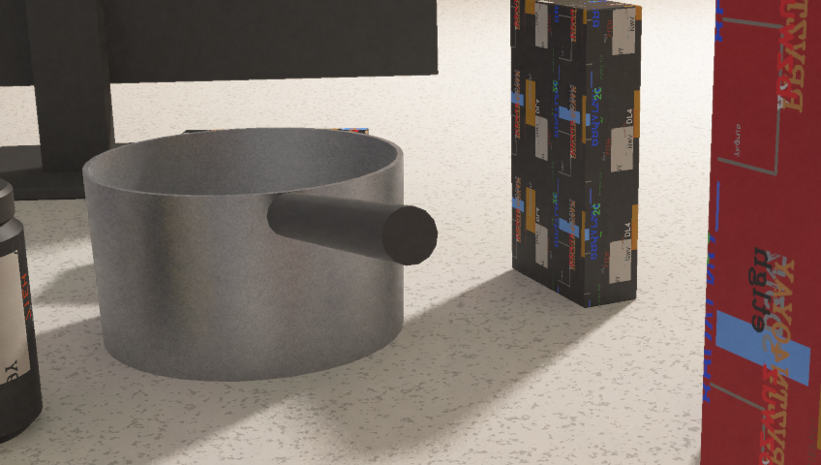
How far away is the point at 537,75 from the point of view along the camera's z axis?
771 mm

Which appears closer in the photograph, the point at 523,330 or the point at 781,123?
the point at 781,123

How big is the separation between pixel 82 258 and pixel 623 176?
0.364 metres

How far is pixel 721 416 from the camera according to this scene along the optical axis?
1.236 feet

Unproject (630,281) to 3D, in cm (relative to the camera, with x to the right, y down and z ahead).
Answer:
(12.6, 2.8, 76.6)

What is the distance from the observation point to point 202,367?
0.665 metres

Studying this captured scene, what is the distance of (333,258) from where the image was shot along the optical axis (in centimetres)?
66.4

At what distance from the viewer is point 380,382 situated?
0.660 m

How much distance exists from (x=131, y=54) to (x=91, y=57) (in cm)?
3.7

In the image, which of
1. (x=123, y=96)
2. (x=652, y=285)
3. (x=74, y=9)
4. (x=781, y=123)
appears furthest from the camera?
(x=123, y=96)

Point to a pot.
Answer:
(242, 255)

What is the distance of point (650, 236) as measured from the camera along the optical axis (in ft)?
2.939

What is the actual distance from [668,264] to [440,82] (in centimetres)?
73.4

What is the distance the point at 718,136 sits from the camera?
0.360 metres

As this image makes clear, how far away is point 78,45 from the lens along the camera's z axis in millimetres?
1061

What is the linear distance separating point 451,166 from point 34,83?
13.49 inches

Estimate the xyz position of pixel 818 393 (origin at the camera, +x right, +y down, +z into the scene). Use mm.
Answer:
(104, 41, 341)

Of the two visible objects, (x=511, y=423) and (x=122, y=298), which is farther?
(x=122, y=298)
